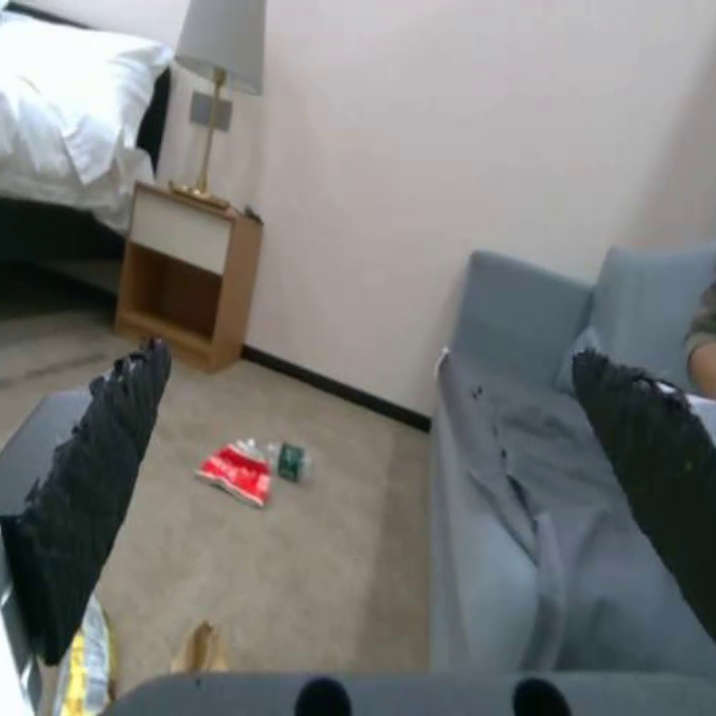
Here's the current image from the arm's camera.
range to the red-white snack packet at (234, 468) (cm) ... 114.6
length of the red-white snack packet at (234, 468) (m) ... 0.159
